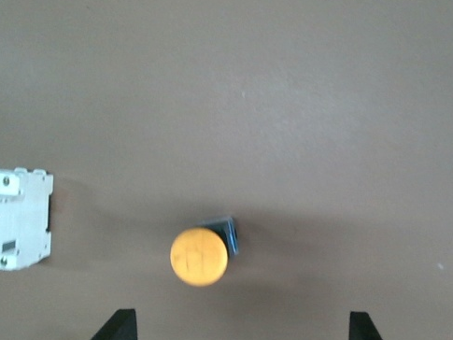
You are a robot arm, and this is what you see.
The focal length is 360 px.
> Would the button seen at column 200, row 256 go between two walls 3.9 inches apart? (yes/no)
yes
